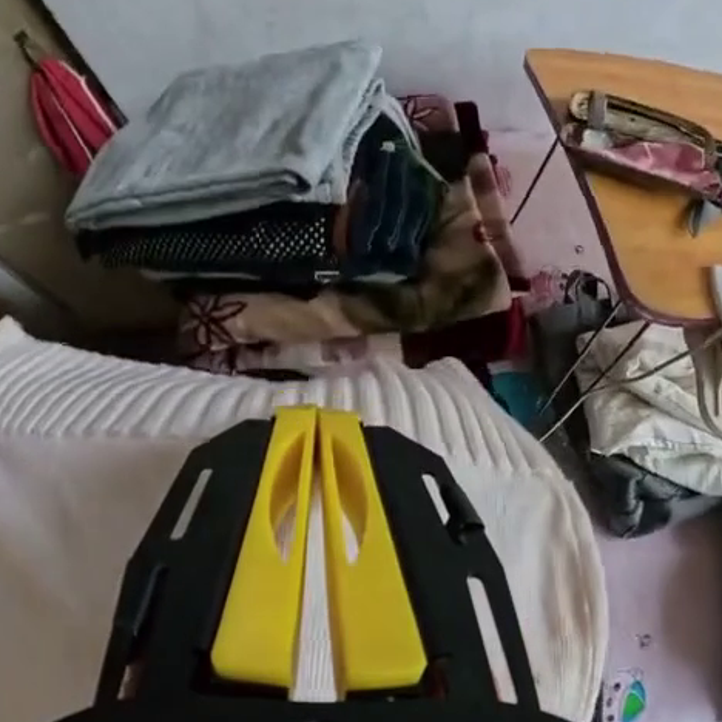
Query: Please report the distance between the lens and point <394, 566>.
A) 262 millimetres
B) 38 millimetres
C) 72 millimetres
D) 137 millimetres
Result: C
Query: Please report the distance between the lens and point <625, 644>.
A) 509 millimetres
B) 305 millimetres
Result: A
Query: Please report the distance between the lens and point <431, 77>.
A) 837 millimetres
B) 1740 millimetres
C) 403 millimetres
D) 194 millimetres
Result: A
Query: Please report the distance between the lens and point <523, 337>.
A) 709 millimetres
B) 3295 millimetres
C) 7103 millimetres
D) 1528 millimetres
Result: A
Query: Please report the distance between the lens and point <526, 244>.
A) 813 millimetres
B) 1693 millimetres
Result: A
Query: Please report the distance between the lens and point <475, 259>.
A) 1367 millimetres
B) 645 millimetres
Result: B
